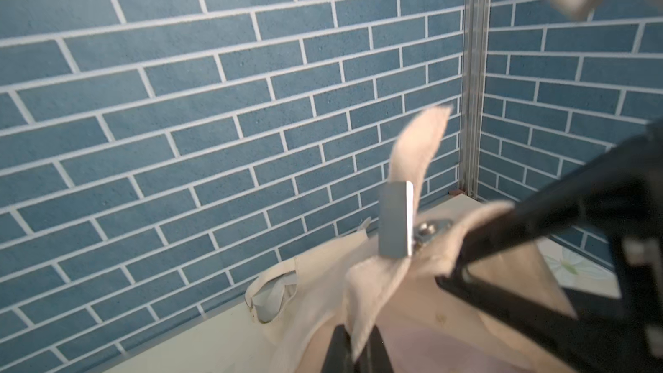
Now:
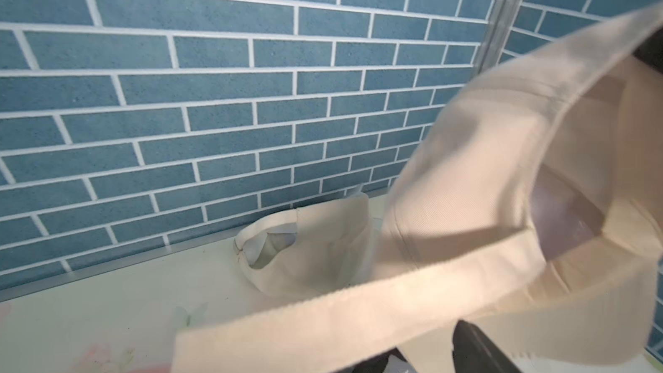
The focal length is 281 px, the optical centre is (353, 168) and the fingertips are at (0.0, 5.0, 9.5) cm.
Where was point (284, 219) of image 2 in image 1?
[282, 269]
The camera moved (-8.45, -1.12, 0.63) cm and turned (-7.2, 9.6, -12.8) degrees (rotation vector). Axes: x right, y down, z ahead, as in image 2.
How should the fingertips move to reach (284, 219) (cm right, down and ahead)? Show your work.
In image 1: (282, 269)
Lens distortion: small
Without the rotation = (282, 269) rotated by (7.2, -9.6, 12.8) degrees = (215, 212)
Disparity in x = 215 - 284 = -69 px
Pixels from centre = 215 - 353 = -138 px
Depth = (focal length * move right - pixels from centre * move ahead) / disparity = (281 * (-8.45) - (-138) * 0.63) / (-69) = (-2374.45 - (-86.94)) / (-69) = -2287.51 / (-69) = 33.2 cm
Right of the camera ~ -8.2 cm
Down from the camera ~ 5.5 cm
Offset = (right, down, depth) - fingertips = (-8.2, 5.5, 33.2) - (0.0, 5.0, 9.5) = (-8.2, 0.5, 23.7) cm
Between the fingers? no
